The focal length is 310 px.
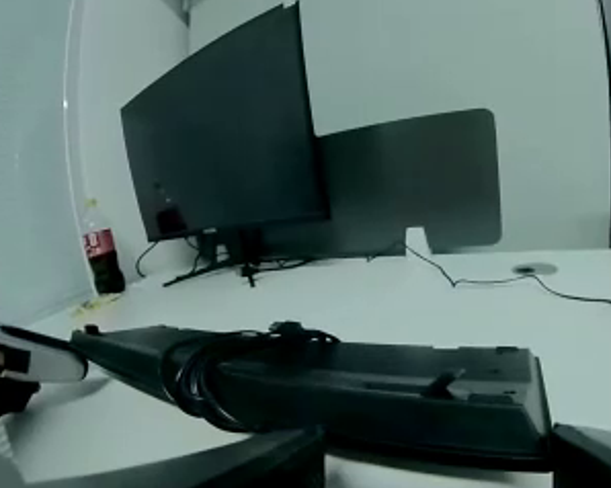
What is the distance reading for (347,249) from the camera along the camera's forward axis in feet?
2.14

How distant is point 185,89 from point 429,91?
1.742ft

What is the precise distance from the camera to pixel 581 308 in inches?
8.41

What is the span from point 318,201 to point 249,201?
0.522 ft

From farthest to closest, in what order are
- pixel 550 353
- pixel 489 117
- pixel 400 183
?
pixel 400 183 → pixel 489 117 → pixel 550 353

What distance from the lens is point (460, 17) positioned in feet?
1.96

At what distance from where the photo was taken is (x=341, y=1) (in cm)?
76.7

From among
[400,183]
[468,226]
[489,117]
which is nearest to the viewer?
[489,117]

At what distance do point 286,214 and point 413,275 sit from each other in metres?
0.25

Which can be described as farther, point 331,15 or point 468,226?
point 331,15

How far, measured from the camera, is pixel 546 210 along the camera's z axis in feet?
1.81

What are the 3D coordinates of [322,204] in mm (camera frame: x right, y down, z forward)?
(27, -66, 526)

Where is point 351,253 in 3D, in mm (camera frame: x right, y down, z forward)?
(93, 18, 650)

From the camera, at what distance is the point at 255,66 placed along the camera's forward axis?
0.53 m

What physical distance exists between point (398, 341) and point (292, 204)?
0.35 meters

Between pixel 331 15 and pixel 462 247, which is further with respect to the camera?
pixel 331 15

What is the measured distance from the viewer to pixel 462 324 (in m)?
0.26

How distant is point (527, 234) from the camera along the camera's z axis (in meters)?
0.58

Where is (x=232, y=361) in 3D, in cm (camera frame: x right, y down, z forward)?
(-4.1, 6.1, 16.7)

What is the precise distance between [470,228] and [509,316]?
277 mm

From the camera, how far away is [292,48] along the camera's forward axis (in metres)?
0.48

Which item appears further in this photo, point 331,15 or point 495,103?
point 331,15

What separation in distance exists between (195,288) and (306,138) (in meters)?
0.39
